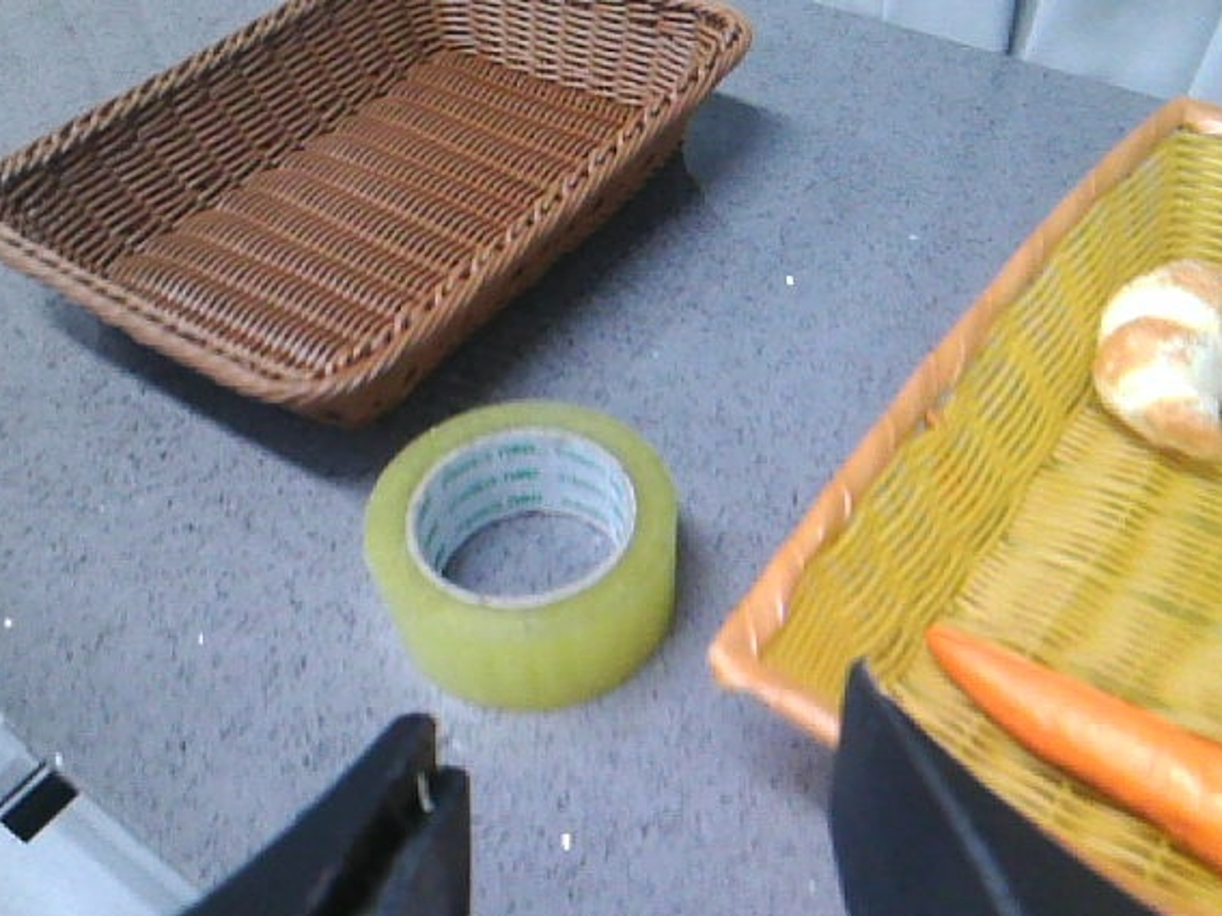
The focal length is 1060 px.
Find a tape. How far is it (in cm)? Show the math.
Position in the image: (554, 647)
Opposite edges: (367, 554), (675, 554)
Apparent span = 675 - 367 = 308 px
Real span ≈ 10.7 cm
Distance = focal length * real span / apparent span = 1060 * 10.7 / 308 = 36.8 cm
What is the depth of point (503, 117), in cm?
60.9
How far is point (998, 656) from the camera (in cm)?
33.9
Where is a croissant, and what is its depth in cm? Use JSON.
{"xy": [1197, 332], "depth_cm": 41.2}
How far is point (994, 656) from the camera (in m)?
0.339
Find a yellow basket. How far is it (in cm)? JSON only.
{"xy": [996, 507], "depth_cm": 40.5}
